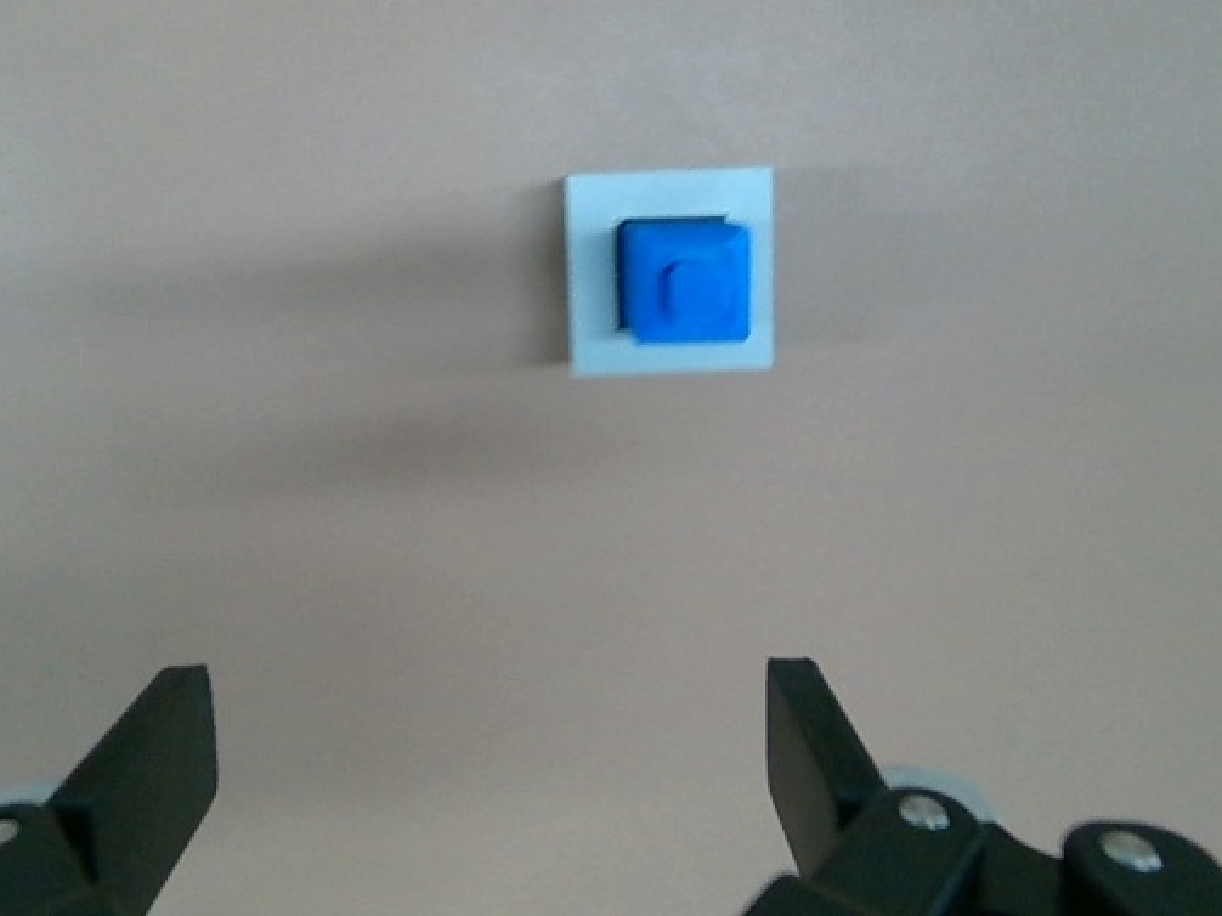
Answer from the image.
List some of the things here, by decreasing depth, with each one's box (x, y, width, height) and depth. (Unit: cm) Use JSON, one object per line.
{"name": "light blue square block", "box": [564, 168, 211, 209], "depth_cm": 42.2}
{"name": "blue plastic block", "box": [617, 219, 134, 126], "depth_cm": 36.2}

